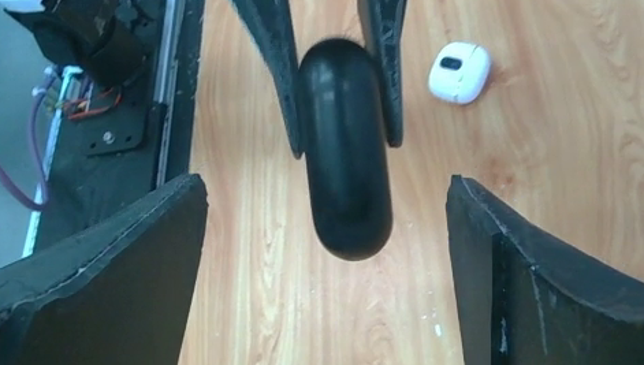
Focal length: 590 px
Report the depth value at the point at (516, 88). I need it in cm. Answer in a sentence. The point at (516, 88) has a depth from the camera of 47.9cm.
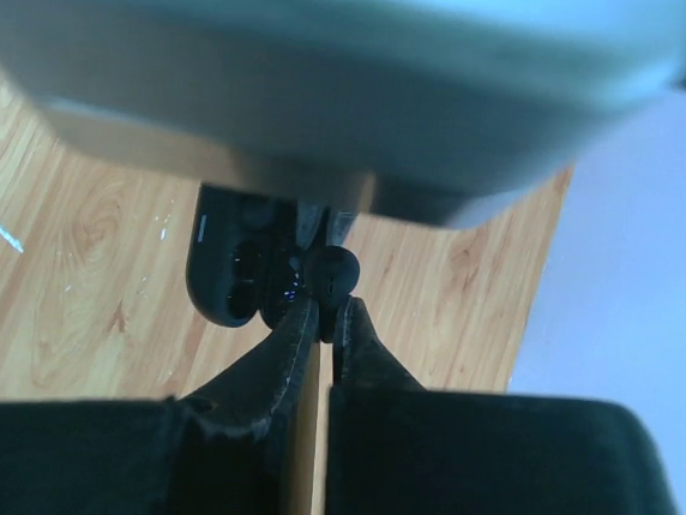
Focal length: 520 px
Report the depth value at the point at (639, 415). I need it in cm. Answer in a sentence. The point at (639, 415) has a depth from the camera of 55.5cm.
